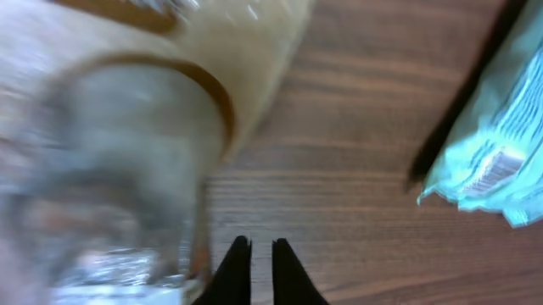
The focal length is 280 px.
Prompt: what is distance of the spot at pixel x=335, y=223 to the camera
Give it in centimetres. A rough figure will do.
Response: The camera is 15 centimetres from the spot at pixel x=335, y=223.

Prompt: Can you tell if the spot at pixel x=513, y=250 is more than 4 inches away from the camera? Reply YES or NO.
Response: YES.

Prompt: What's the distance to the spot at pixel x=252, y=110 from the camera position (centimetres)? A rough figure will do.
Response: It's 12 centimetres away.

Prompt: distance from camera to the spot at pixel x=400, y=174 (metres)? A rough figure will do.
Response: Around 0.15 metres.

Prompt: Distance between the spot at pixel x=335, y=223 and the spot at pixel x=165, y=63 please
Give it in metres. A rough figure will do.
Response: Around 0.12 metres.

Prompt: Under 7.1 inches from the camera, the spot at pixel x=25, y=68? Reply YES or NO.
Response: YES.

